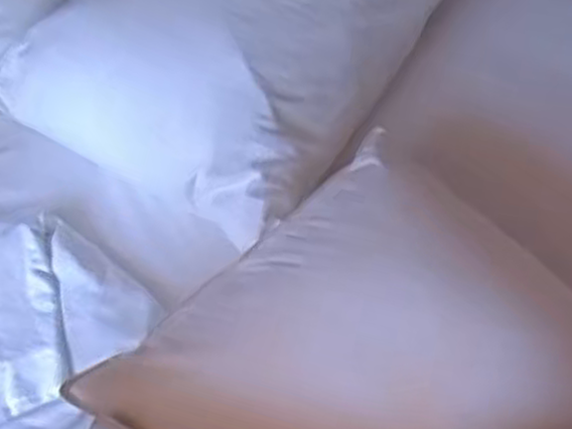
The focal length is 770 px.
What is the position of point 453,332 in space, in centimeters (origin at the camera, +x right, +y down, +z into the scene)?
(15.5, 11.0, 70.5)

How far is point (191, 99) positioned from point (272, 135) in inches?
3.83

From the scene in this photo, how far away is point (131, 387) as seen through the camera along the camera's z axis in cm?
72.2

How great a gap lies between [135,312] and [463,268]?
38.2 cm

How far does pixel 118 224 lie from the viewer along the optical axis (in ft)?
3.276

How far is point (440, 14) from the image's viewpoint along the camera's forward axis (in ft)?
3.786

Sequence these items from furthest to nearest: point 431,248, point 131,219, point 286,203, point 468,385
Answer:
point 131,219 > point 286,203 > point 431,248 > point 468,385

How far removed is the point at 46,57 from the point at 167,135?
16.8cm

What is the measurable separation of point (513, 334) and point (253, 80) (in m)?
0.398

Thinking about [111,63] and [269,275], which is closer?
[269,275]

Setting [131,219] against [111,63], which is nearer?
[111,63]

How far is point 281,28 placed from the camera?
35.36 inches

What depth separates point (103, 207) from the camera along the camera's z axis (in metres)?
1.007

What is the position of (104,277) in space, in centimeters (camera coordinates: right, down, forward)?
(-20.4, 7.1, 92.4)

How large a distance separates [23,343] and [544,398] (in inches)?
22.32

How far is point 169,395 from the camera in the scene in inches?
28.04

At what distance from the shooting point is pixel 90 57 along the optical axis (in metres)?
0.910

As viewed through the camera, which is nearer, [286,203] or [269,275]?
[269,275]

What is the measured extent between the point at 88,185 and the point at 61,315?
0.181 metres

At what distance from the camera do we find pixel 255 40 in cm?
88.7

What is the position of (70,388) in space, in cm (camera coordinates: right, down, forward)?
(-19.7, 16.1, 76.0)

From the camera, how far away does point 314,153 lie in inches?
36.46

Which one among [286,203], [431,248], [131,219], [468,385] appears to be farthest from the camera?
[131,219]
